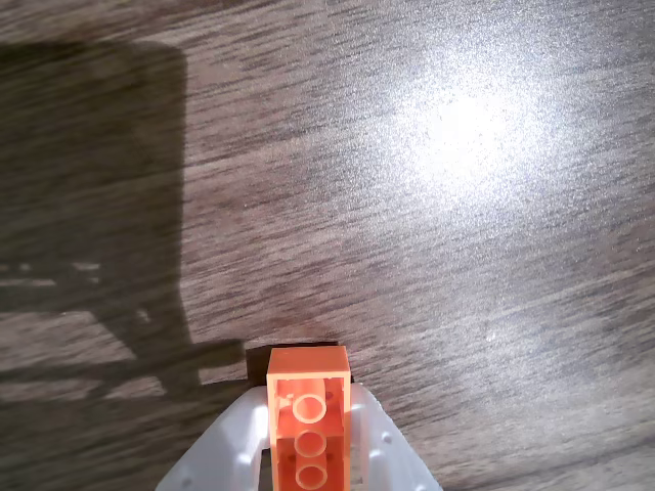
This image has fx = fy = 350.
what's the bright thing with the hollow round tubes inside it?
it's an orange toy building brick, seen from its hollow underside.
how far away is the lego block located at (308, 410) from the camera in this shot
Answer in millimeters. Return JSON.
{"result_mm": 83}
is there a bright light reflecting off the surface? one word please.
yes
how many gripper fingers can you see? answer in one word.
two
